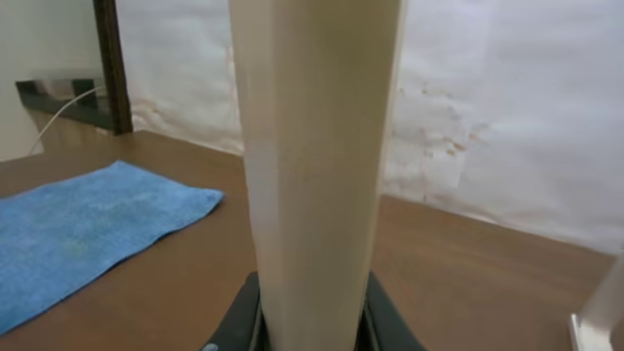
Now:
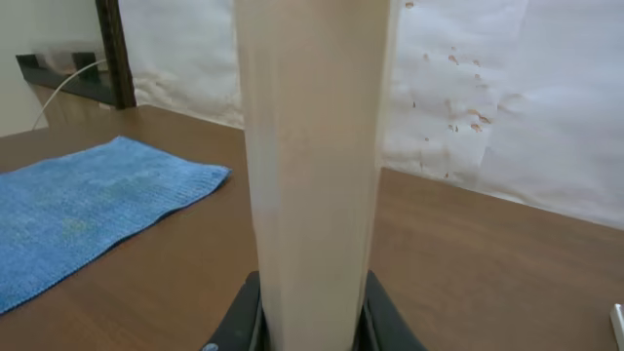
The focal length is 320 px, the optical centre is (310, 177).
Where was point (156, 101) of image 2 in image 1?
[152, 127]
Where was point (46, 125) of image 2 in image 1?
[42, 150]
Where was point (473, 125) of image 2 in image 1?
[448, 151]
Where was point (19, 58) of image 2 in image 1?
[18, 84]
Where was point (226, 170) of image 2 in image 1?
[220, 193]
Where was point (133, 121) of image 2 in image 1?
[130, 146]
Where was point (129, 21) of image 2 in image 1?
[129, 53]
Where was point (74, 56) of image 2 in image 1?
[73, 82]
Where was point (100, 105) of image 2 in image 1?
[97, 130]
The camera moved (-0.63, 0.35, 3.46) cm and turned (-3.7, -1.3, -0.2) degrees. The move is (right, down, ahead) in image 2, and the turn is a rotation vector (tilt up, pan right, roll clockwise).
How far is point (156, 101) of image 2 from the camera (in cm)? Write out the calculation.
In image 1: (152, 127)
Lens distortion: small
Without the rotation = (152, 127) rotated by (3.7, 1.3, 0.2) degrees = (159, 106)
Shift in y = 106 - 101 = 5 px, too small to triangulate
Depth ≈ 83.0 cm
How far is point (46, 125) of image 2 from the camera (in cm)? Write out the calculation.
In image 1: (42, 150)
Lens distortion: small
Without the rotation = (42, 150) rotated by (3.7, 1.3, 0.2) degrees = (52, 129)
Shift in x = 52 - 46 = 6 px, too small to triangulate
Depth ≈ 140.7 cm
